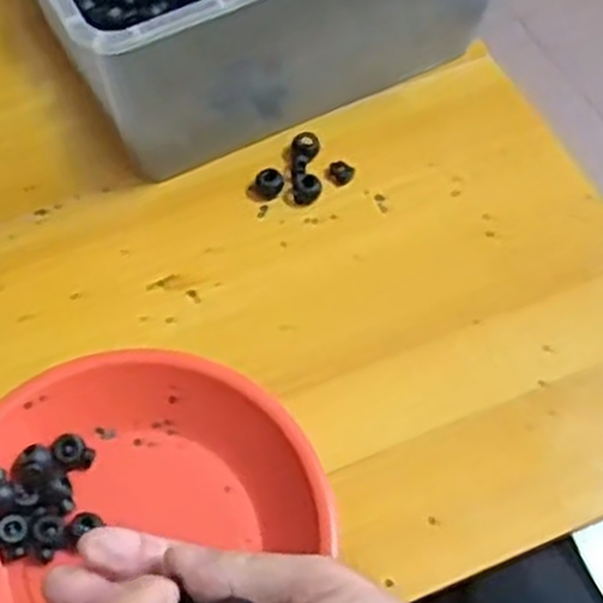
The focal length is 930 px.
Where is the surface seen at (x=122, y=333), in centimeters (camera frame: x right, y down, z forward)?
(-10.2, 1.8, 52.5)

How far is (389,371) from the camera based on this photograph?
1.736ft

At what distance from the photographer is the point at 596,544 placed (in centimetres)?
98.1

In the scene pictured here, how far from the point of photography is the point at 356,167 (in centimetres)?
58.8

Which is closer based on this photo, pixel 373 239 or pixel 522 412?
pixel 522 412

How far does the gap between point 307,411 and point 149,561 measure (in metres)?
0.164

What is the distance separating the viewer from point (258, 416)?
484mm

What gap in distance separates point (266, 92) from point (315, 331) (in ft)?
0.502

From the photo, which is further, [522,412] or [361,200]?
[361,200]

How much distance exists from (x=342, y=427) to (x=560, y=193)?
0.206 m

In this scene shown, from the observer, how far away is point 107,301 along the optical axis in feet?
1.752

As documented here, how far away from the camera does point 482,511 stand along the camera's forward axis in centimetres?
48.8

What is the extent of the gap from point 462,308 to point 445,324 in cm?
1.4

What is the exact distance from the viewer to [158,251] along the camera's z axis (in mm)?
550

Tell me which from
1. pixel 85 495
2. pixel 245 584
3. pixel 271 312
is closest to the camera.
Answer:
pixel 245 584

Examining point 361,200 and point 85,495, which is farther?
point 361,200

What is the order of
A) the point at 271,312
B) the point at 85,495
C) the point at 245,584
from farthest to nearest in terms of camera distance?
the point at 271,312, the point at 85,495, the point at 245,584

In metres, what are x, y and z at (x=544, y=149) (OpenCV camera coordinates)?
(0.150, -0.094, 0.599)

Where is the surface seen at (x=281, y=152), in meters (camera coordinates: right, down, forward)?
(-0.013, -0.092, 0.585)

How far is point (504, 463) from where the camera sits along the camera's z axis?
50.2 cm

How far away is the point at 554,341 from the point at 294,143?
196mm

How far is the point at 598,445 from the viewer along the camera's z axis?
50.7 centimetres

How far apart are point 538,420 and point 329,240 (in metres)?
0.158
